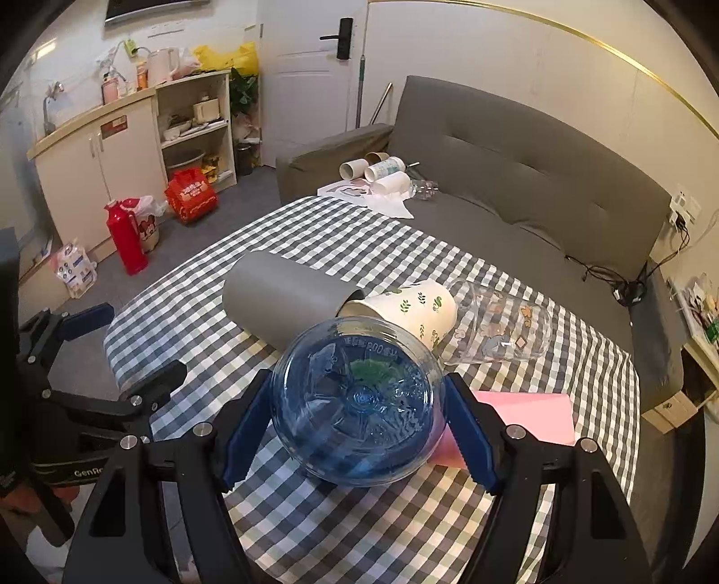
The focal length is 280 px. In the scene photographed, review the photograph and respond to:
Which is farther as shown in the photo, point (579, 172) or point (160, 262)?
point (160, 262)

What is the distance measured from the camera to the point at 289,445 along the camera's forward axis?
0.095 m

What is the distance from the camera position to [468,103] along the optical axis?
0.789 m

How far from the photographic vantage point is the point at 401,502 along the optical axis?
0.499 feet

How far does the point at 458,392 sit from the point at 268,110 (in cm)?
206.3

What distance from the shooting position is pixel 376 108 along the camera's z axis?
1.060 meters

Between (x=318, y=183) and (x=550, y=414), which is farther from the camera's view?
(x=318, y=183)

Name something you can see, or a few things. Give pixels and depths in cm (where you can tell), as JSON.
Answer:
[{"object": "blue cup", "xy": [357, 399], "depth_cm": 10.0}, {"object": "paper cup", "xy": [404, 309], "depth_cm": 18.8}, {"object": "pink sheet", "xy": [525, 415], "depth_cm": 14.5}, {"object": "clear glass", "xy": [499, 324]}, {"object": "grey cup", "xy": [282, 303], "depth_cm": 18.5}]

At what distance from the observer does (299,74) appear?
1.203 metres

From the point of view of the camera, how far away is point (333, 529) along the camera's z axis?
13.5 centimetres

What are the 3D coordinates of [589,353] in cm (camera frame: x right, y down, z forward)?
(27.6, 6.2, 24.4)

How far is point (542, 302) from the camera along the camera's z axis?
0.301 m

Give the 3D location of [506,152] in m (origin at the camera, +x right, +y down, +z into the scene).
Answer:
(0.531, -0.542, 0.794)

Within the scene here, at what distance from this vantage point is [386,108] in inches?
41.86

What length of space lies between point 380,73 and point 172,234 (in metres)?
1.329

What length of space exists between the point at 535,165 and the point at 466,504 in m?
1.029

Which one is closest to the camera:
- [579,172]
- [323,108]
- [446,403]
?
[446,403]

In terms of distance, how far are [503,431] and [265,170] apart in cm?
216.5
